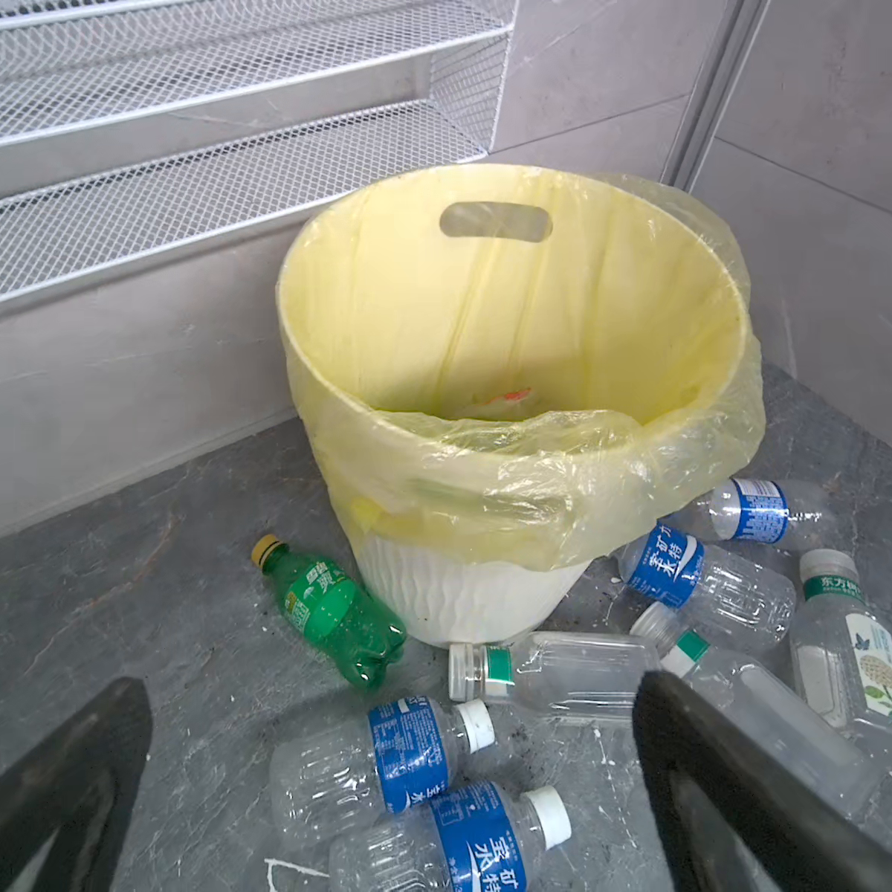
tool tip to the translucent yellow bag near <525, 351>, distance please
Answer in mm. about 412 mm
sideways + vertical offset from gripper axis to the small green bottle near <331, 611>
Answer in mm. 47 mm left and 230 mm down
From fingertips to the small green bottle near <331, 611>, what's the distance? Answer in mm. about 340 mm
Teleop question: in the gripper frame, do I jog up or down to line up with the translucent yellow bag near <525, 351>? down
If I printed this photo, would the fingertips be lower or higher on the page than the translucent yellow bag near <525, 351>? lower
